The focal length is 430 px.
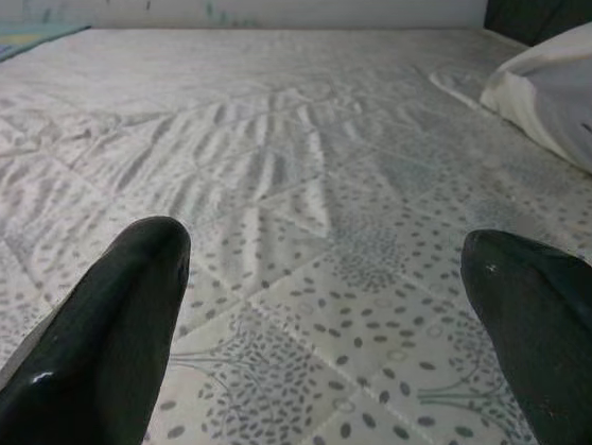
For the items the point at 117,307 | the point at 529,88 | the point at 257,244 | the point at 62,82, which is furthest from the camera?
the point at 62,82

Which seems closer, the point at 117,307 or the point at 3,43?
the point at 117,307

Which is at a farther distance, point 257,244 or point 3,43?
point 3,43

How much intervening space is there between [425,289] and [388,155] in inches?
9.67

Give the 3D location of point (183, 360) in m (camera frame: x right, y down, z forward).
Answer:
(-0.068, 0.083, 0.261)

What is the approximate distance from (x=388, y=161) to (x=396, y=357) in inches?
11.51

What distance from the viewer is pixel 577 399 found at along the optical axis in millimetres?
64

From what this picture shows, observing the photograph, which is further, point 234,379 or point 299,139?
point 299,139

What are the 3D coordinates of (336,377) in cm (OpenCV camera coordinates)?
(2.4, 9.0, 25.2)

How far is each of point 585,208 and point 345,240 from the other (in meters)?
0.260

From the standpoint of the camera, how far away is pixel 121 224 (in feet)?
1.269

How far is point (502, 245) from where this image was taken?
8.8cm

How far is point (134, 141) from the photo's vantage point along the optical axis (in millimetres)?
555

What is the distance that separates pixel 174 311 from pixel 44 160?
0.501m

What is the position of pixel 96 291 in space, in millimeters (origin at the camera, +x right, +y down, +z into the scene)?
(-31, 11, 68)

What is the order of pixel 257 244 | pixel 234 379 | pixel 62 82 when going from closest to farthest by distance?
pixel 234 379 < pixel 257 244 < pixel 62 82

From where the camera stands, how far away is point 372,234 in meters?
0.377

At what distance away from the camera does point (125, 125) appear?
23.81 inches

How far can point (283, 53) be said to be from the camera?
1.012m

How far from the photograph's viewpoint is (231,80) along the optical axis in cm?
81.1

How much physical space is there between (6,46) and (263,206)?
3.333ft

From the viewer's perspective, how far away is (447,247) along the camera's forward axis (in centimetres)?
36.2

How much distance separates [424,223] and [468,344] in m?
0.143
